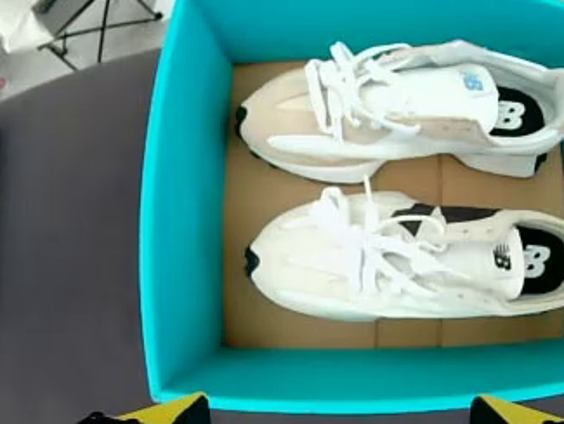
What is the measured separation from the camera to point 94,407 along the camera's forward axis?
0.354 m

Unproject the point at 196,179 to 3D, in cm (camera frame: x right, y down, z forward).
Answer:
(-6.8, -2.7, 28.8)

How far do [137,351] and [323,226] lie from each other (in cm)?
24.9

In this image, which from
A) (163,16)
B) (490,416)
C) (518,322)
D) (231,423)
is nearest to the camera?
(490,416)

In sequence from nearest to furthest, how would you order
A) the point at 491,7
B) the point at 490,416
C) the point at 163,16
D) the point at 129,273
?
the point at 490,416 < the point at 491,7 < the point at 129,273 < the point at 163,16

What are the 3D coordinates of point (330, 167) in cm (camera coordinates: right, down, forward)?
(4.0, -3.8, 30.6)

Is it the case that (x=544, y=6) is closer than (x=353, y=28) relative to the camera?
Yes

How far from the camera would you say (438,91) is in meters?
0.242

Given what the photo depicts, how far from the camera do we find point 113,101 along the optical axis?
39.7 centimetres

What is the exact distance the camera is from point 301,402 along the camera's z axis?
18.9 cm

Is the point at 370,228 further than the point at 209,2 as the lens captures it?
No

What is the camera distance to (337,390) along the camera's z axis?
207mm

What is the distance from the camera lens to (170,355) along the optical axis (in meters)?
0.224

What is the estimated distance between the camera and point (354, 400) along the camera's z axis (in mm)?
186

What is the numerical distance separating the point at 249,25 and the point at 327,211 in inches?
7.21

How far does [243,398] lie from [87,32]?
1.419 m

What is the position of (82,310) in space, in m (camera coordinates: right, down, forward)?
(-0.236, 0.102, 0.370)

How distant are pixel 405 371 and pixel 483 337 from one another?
11.6 centimetres

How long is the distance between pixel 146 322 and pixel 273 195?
17.7 cm

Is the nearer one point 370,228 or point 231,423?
point 370,228

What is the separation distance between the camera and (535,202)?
0.305 m

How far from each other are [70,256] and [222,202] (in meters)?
0.205

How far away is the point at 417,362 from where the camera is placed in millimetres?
255
